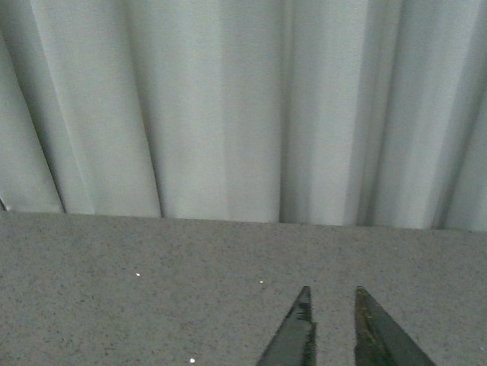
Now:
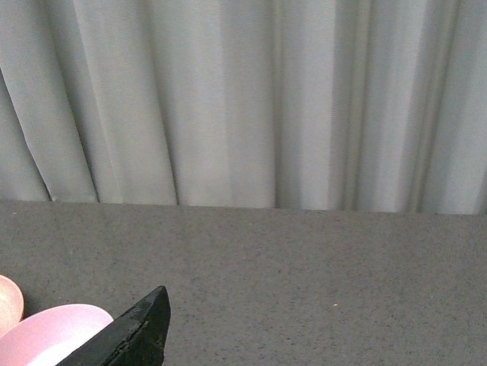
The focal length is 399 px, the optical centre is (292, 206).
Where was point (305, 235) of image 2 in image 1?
[319, 260]
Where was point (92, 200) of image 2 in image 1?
[56, 210]
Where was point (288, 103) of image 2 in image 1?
[301, 98]
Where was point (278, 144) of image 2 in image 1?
[286, 147]
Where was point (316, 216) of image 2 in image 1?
[330, 234]
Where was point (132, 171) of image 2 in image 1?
[105, 178]
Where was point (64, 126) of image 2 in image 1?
[17, 122]
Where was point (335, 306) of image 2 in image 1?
hidden
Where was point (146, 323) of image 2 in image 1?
on the gripper
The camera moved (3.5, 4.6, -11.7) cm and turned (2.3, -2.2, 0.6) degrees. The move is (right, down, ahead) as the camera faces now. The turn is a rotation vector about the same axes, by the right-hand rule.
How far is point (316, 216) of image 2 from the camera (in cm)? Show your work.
Match in image 1: (330, 234)
Lens distortion: small
Without the rotation = (330, 234) rotated by (-2.3, 2.2, -0.6) degrees = (346, 250)
Shift in y = 250 - 216 = 34 px
Pixels from centre = 250 - 206 = 44 px
Depth = (focal length · move down - pixels from centre · move ahead) / shift = (399 · 4.6 - 44 · (-11.7)) / 34 = (1835.4 - (-514.8)) / 34 = 2350.2 / 34 = 69.1 cm
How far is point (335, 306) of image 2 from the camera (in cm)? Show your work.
Match in image 1: hidden, so can't triangulate
Depth ≈ 49.8 cm
